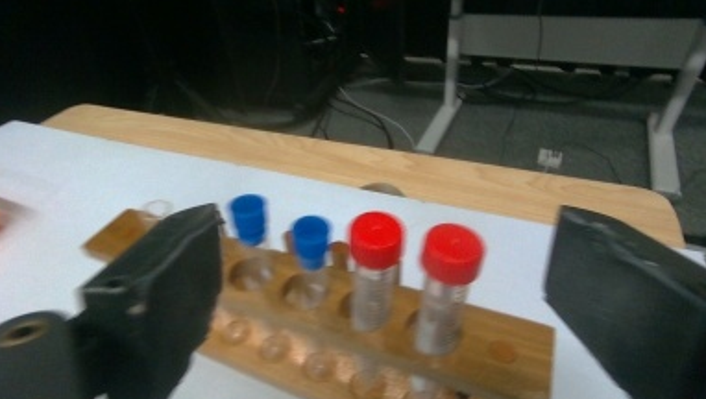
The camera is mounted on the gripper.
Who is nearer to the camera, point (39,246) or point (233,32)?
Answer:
Point (39,246)
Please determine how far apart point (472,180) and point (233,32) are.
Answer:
About 4.3 ft
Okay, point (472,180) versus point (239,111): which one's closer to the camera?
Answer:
Point (472,180)
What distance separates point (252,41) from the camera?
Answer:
About 4.8 ft
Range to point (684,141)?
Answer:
About 4.7 ft
